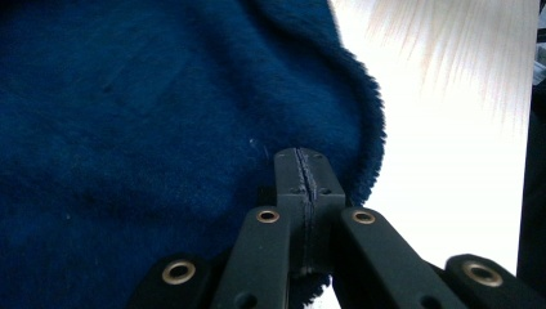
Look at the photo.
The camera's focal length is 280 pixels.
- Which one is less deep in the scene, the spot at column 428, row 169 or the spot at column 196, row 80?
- The spot at column 196, row 80.
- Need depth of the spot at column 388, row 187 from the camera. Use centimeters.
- Approximately 12.6 cm.
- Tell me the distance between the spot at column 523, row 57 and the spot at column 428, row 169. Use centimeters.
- Approximately 11.1 cm.
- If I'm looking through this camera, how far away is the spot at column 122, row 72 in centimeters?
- Approximately 9.6 cm.
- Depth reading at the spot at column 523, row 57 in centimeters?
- Approximately 17.1 cm.
